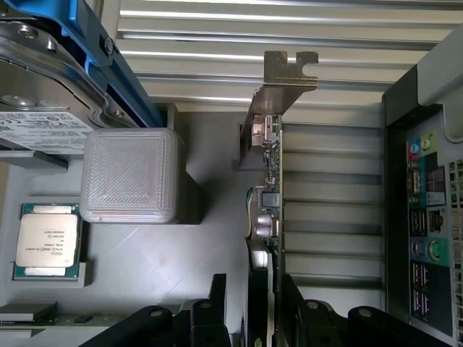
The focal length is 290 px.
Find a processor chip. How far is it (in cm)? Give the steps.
Pixel: (47, 240)
Opposite edges: (18, 239), (76, 241)
Apparent size = sqrt((76 - 18)**2 + (241 - 239)**2) = 58 px
True size ~ 4.3 cm
Distance from the camera = focal length * true size / apparent size = 290 * 4.3 / 58 = 21.5 cm
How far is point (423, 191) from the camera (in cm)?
18.9
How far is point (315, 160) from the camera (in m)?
0.231
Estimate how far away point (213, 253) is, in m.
0.214
